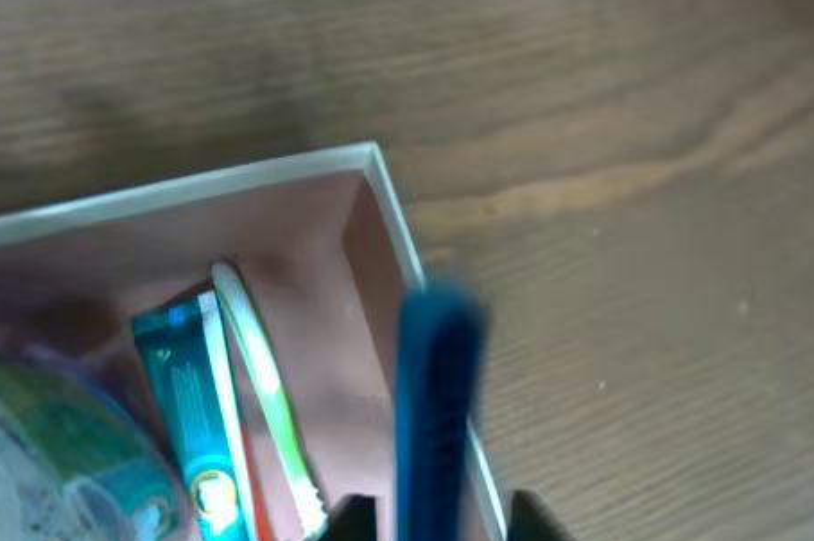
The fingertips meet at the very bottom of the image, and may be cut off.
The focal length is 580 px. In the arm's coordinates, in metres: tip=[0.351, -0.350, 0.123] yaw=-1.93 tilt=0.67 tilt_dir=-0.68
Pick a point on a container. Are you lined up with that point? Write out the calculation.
Container: at (33, 280)
Going straight down, the gripper lands at: (338, 461)
Gap right in the image ≈ -0.093 m
Gap up in the image ≈ 0.054 m
Image right, in the arm's axes = (cos(yaw), sin(yaw)) = (cos(-1.93), sin(-1.93)) = (-0.352, -0.936)
Image up, in the arm's axes = (-sin(yaw), cos(yaw)) = (0.936, -0.352)
Move = gap right × image right + gap up × image up = -0.093 × (-0.352, -0.936) + 0.054 × (0.936, -0.352) = (0.083, 0.068) m
Target = tip + move = (0.351, -0.350) + (0.083, 0.068) = (0.434, -0.282) m
Distance to move = √(0.083² + 0.068²) = 0.107 m
Lined up (within 0.02 m)? 0.107 ≥ 0.02, so no
